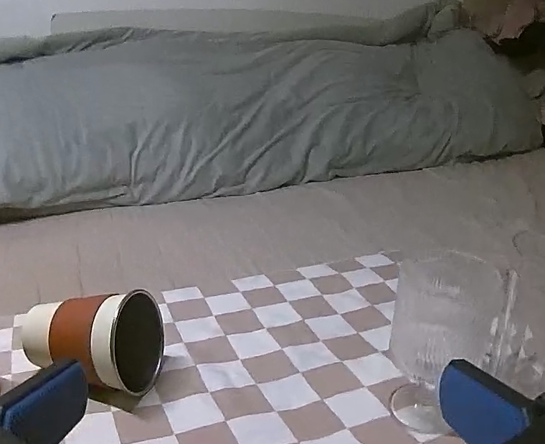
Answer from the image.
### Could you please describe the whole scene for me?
A cup with a brown band lies on its side on a checkered cloth, and a clear vessel with a handle stands upright to the right. Two blue gripper fingertips show at the bottom corners. Behind them is a plain beige surface with a long, wrinkled grey-green fabric item across the back.

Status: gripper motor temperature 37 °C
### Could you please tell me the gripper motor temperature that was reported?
The reported gripper motor temperature is 37 °C.

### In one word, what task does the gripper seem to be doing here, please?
Grasping

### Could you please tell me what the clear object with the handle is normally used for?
Holding drinks

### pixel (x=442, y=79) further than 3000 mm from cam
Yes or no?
no

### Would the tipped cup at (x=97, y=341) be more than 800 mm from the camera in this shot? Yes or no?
no

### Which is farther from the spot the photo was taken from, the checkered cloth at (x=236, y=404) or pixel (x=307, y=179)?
pixel (x=307, y=179)

